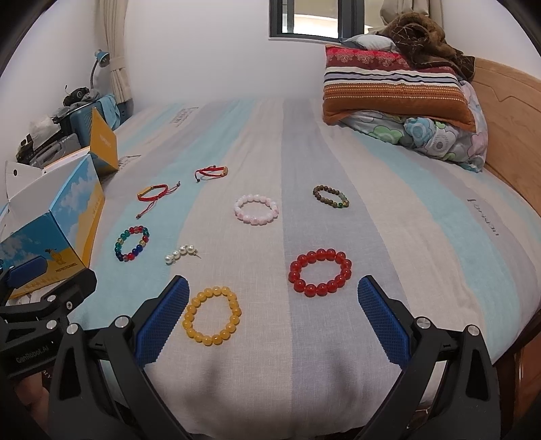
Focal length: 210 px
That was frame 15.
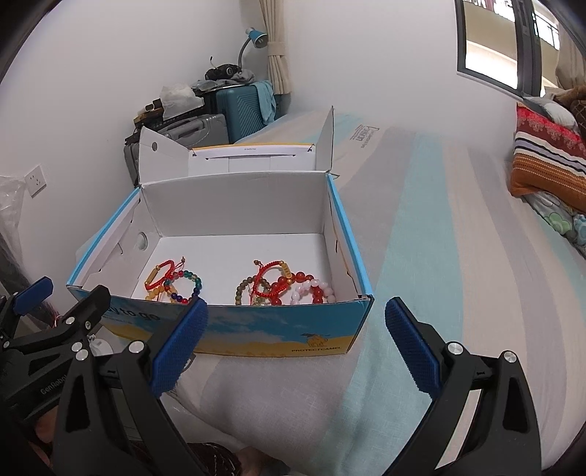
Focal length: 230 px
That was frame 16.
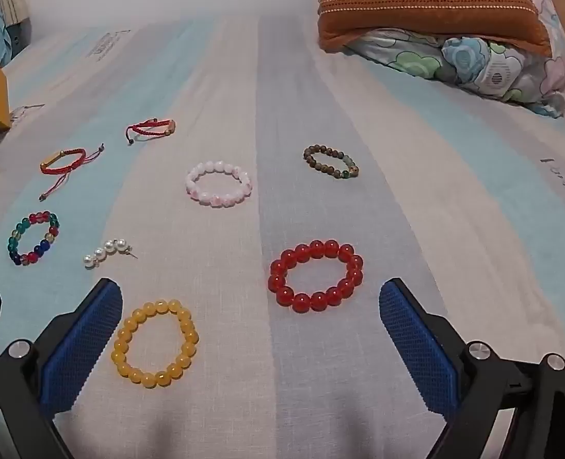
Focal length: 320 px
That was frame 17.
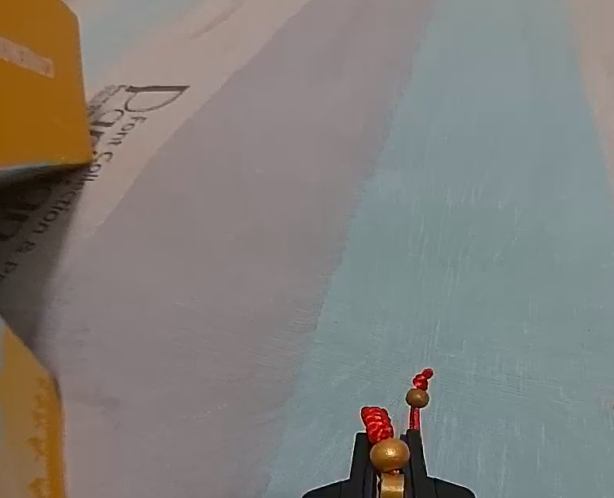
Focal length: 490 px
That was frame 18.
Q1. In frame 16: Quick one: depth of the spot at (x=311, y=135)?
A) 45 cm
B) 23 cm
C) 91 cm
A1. C

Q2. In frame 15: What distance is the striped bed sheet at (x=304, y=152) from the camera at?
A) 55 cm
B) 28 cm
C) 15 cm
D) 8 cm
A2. A

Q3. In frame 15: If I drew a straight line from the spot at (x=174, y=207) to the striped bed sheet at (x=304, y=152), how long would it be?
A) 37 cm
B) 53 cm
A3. A

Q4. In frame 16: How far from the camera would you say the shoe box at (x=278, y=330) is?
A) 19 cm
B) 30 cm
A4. A

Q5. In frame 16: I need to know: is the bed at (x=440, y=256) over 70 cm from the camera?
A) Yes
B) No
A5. B

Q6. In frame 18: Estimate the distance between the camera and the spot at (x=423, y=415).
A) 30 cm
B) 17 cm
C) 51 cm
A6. B

